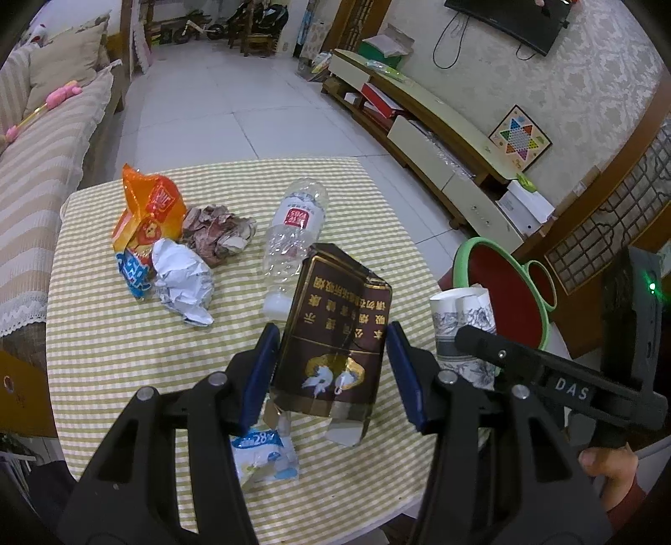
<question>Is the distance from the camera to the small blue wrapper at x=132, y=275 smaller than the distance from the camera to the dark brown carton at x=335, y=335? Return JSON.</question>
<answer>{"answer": false}</answer>
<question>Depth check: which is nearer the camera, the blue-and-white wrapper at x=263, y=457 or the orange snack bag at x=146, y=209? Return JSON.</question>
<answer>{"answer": "blue-and-white wrapper"}</answer>
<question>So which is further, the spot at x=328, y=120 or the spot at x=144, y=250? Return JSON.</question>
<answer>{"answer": "spot at x=328, y=120"}</answer>
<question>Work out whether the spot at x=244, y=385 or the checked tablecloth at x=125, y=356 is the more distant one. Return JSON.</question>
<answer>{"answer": "checked tablecloth at x=125, y=356"}</answer>
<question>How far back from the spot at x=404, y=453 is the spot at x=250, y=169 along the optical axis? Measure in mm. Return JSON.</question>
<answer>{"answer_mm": 161}</answer>
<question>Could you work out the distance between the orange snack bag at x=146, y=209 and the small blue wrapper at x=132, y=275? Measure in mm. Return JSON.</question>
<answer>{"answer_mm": 71}</answer>
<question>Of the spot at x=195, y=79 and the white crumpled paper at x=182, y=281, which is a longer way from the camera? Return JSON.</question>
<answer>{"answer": "spot at x=195, y=79"}</answer>
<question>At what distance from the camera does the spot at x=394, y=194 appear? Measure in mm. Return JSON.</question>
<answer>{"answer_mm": 1251}</answer>
